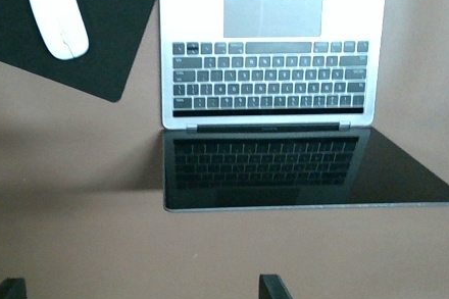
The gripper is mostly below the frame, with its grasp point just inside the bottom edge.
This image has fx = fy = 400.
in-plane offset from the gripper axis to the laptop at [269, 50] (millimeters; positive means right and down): (146, -145)
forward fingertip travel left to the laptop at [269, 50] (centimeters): 38.8
